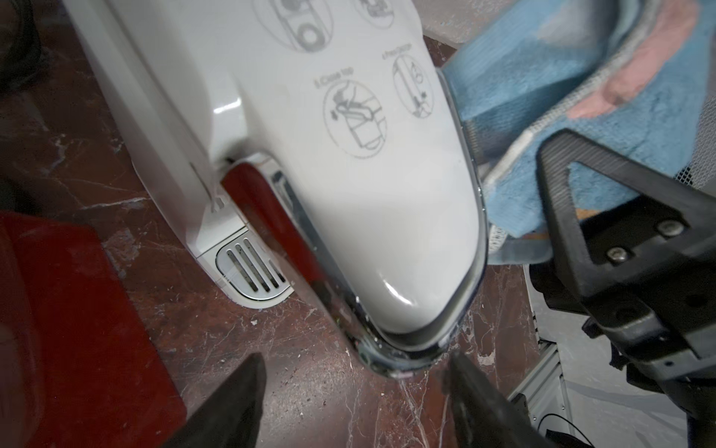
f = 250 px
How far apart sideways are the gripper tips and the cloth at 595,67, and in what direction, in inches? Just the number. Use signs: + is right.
3.9
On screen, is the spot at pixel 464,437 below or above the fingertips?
below
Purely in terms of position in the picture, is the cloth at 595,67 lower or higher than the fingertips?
higher
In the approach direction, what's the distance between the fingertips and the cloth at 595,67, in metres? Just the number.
0.058
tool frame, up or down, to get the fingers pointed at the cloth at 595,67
up
